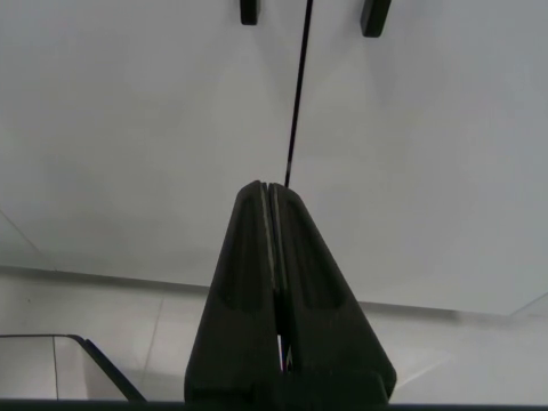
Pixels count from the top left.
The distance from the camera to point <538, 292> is 60.8 cm.
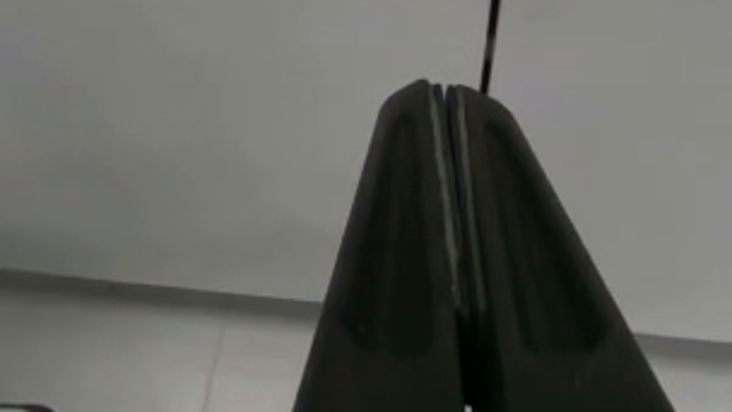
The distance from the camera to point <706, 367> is 73.8 cm.
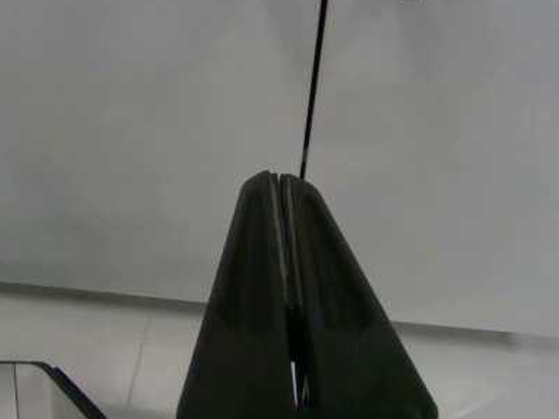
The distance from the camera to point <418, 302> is 68.4 cm.
